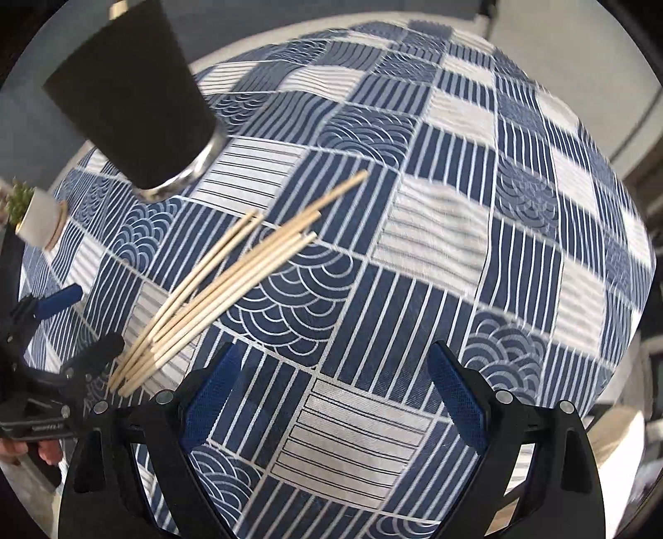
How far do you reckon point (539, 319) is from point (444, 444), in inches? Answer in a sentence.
That's roughly 4.2 inches.
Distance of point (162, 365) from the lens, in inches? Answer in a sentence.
It's roughly 5.6 inches from the lens.
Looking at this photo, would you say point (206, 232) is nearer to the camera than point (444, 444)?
No
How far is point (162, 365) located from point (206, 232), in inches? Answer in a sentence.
I get 4.0 inches.
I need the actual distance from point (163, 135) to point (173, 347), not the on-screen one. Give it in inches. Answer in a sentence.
I'd say 6.2 inches.
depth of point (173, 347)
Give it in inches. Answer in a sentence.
It's 5.7 inches away.
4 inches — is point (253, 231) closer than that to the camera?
No
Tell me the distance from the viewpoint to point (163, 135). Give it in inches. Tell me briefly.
Looks like 5.5 inches.
